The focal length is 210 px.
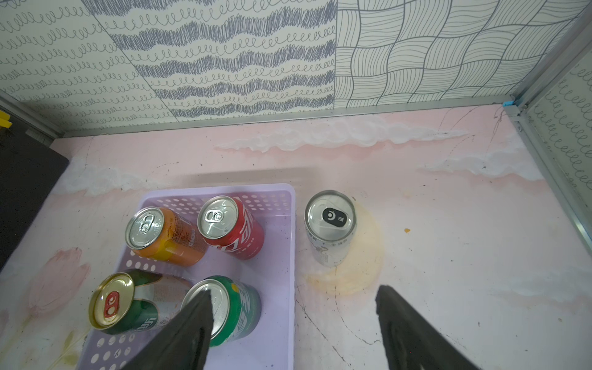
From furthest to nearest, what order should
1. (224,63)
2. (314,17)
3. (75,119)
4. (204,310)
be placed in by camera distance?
1. (75,119)
2. (224,63)
3. (314,17)
4. (204,310)

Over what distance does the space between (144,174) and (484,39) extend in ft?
2.36

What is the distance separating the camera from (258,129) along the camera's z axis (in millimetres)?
487

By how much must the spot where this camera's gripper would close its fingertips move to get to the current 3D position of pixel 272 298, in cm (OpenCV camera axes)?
(-3.3, 11.7, 22.2)

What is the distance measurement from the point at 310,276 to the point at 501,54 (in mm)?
512

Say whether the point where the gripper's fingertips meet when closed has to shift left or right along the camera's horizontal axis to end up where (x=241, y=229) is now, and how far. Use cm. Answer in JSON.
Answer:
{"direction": "left", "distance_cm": 6.7}

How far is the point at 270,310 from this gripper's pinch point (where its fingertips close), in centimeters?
25.3

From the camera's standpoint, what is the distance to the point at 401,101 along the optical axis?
1.565ft

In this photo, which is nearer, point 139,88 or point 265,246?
point 265,246

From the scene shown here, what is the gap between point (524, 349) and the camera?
0.829ft

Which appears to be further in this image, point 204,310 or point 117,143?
point 117,143

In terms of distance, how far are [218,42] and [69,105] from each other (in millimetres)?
465

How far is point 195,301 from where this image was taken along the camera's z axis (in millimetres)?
84

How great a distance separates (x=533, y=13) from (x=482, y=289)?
410mm

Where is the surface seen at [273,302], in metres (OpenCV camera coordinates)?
(-0.030, 0.172, 0.314)

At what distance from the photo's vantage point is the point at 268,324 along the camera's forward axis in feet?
0.99

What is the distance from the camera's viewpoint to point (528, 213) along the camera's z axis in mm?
322

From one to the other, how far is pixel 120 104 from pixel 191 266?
44.0 cm

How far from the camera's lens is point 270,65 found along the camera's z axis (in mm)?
418

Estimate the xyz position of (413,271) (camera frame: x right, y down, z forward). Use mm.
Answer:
(179, 125, 308)

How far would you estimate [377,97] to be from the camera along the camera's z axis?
47.0 cm

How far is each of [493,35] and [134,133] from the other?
2.610 feet

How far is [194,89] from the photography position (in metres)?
0.47

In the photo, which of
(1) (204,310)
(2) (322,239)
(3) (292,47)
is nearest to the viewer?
(1) (204,310)

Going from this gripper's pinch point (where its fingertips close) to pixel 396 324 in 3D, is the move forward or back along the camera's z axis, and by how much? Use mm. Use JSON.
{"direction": "back", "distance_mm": 18}

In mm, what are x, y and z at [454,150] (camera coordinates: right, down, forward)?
(303, -52, 389)

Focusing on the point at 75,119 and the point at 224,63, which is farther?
the point at 75,119
